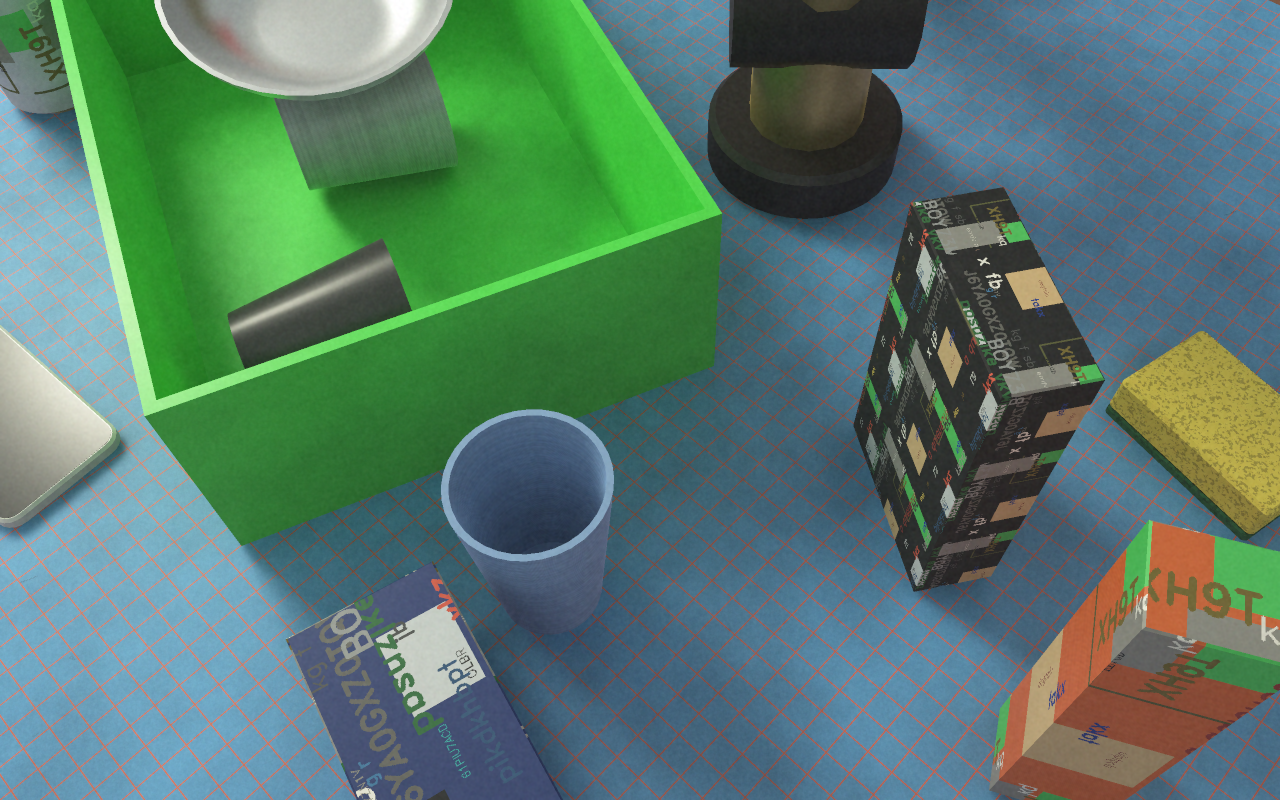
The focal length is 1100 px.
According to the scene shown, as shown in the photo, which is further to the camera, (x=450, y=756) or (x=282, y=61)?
(x=282, y=61)

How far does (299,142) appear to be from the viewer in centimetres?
61.3

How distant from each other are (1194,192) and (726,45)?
0.308m

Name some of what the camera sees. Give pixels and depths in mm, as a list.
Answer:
- sponge (1208, 429): 535 mm

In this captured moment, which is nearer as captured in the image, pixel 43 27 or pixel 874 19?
pixel 874 19

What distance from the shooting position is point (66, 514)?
55.8 cm

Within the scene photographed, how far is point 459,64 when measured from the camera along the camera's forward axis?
28.91 inches

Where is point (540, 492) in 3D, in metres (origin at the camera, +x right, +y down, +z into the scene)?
(-0.046, 0.042, 0.505)

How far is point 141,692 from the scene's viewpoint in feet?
1.660

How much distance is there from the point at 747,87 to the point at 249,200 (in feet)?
1.019

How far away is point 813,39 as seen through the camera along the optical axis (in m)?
0.560

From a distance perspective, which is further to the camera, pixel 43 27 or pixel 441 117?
pixel 43 27

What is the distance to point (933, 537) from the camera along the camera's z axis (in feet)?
1.576

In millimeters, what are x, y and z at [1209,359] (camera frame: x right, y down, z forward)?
(288, -21, 557)

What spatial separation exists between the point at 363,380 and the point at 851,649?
253mm

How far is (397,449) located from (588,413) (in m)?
0.104

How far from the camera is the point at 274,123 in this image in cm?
70.8

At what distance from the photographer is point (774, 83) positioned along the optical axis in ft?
1.996
